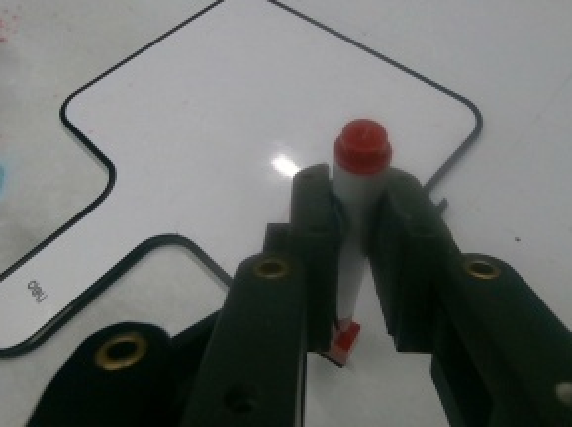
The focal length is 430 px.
How wide is the red cap, so I know how far to open the claw in cm? Just the number.
1.1
